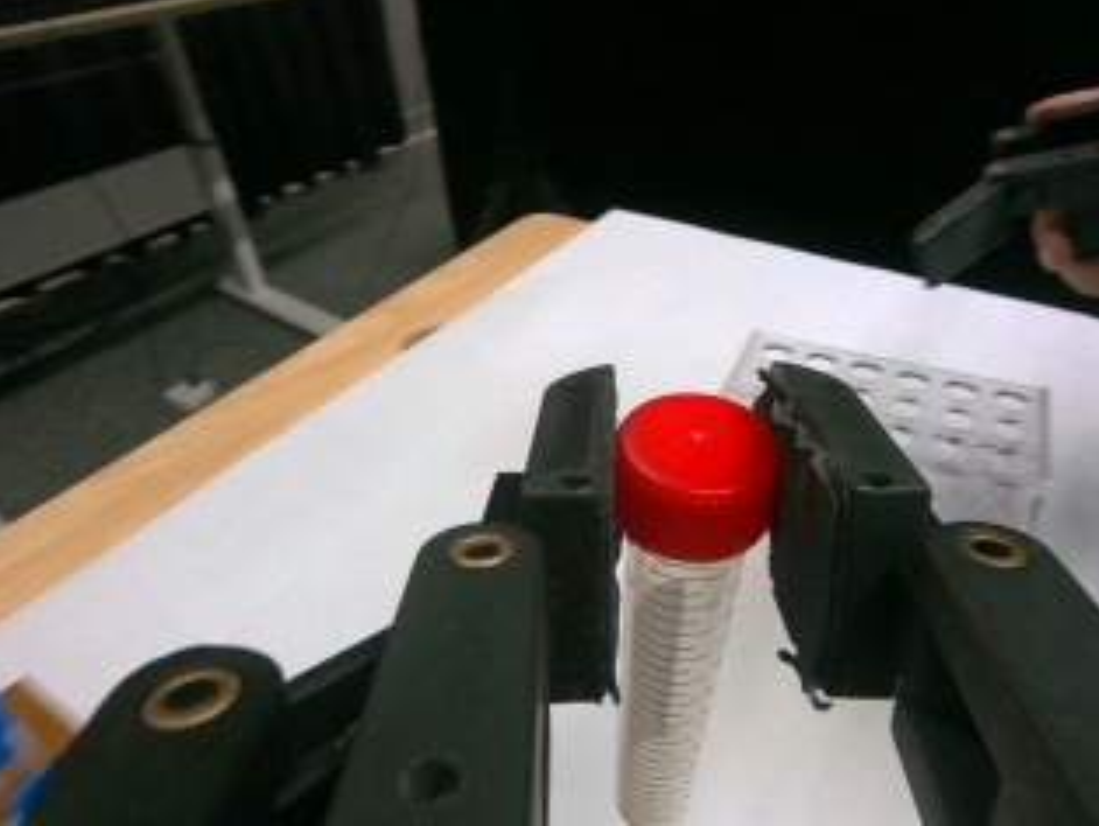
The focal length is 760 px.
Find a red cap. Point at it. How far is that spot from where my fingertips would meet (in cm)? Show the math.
Where the fingertips would meet: at (684, 457), depth ≈ 11.4 cm
Red cap: at (694, 456), depth ≈ 9.2 cm
Ahead = object depth − fingertip depth = 9.2 − 11.4 = -2.2 cm
Right of the fingertips ≈ -0.1 cm
Down from the fingertips ≈ -0.2 cm
Total distance = √(ahead² + right² + down²) = √((-2.2)² + (-0.1)² + (-0.2)²) = 2.2 cm
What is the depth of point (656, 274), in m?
0.639
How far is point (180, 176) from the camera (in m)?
1.655
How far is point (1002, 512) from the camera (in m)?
0.345
